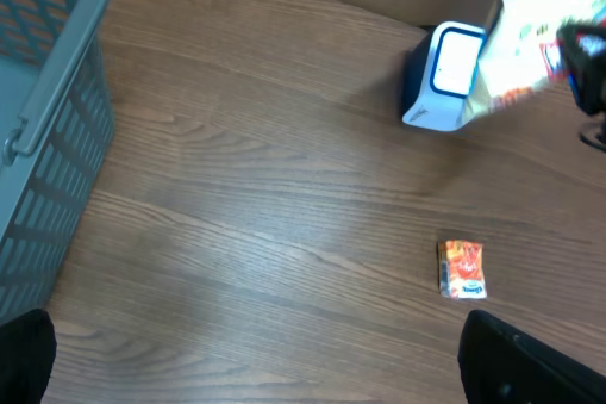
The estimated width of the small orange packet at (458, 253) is 0.05 m.
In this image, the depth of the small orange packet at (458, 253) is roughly 0.51 m.
